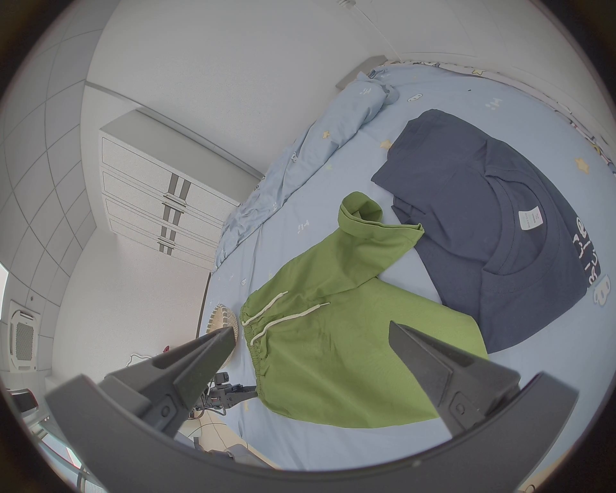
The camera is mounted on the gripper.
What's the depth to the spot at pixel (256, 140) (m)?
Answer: Around 1.386 m.
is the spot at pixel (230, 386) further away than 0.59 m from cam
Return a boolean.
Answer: false
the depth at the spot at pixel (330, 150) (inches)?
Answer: I'd say 21.7 in.
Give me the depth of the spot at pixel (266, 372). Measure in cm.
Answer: Depth: 35.7 cm.
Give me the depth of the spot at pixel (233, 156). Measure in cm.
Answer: About 148.5 cm from the camera.
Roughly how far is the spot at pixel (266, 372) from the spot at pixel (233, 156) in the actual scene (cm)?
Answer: Straight line: 179.8 cm.
